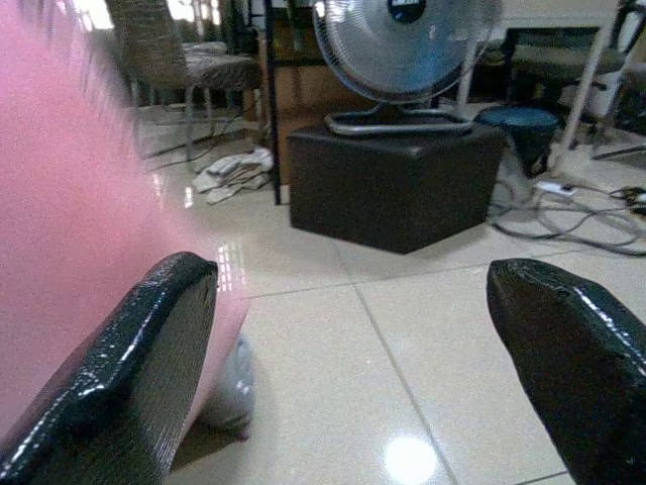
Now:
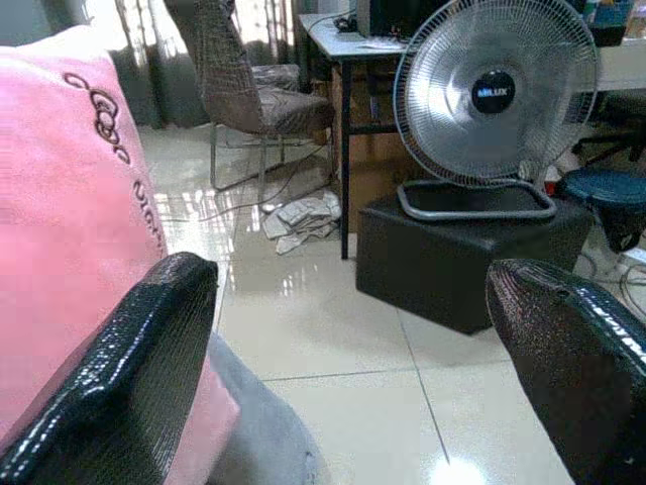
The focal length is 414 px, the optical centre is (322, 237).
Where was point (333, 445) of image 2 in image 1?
[271, 352]
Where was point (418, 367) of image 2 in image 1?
[354, 282]
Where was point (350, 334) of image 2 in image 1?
[286, 262]
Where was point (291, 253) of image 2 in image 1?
[222, 202]
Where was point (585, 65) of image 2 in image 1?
out of view
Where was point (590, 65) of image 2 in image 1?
out of view
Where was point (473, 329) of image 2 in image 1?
[408, 250]
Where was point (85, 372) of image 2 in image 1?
on the gripper
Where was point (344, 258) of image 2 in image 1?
[277, 204]
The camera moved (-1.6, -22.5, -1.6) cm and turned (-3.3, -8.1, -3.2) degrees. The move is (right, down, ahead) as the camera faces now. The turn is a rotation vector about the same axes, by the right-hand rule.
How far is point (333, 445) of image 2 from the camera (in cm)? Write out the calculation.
Match in image 1: (271, 352)
Lens distortion: small
Without the rotation = (271, 352) rotated by (3.3, 8.1, 3.2) degrees = (325, 325)
Parallax in y = 325 - 445 = -120 px
Pixels from centre = 325 - 237 = 88 px
Depth = (focal length * move down - pixels from centre * move ahead) / parallax = (414 * (-22.5) - 88 * (-1.6)) / (-120) = (-9315 - (-140.8)) / (-120) = -9174.2 / (-120) = 76.5 cm
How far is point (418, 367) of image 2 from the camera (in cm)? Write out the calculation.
Match in image 1: (354, 282)
Lens distortion: small
Without the rotation = (354, 282) rotated by (3.3, 8.1, 3.2) degrees = (412, 262)
Parallax in y = 262 - 367 = -105 px
Pixels from centre = 262 - 237 = 25 px
Depth = (focal length * move down - pixels from centre * move ahead) / parallax = (414 * (-22.5) - 25 * (-1.6)) / (-105) = (-9315 - (-40)) / (-105) = -9275 / (-105) = 88.3 cm
